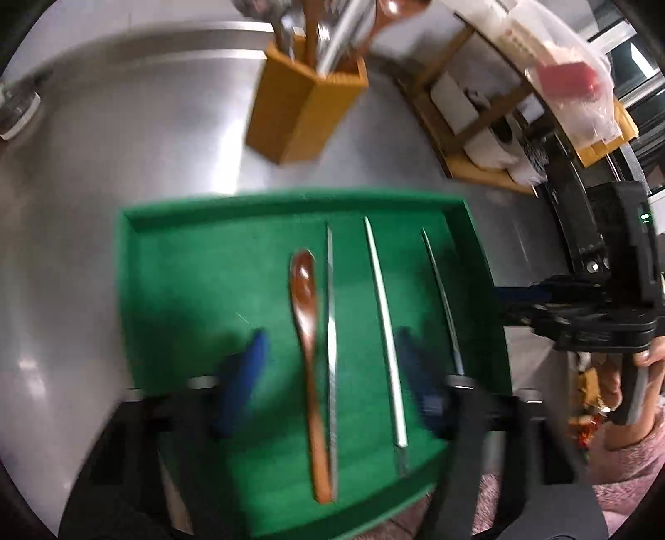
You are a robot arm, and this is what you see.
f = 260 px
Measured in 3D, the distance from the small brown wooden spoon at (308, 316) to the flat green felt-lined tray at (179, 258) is 3.9 inches.
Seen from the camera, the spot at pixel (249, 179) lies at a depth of 7.9 inches.
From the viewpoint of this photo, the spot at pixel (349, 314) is 7.6 inches away.
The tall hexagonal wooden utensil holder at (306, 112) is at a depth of 6.3 inches.
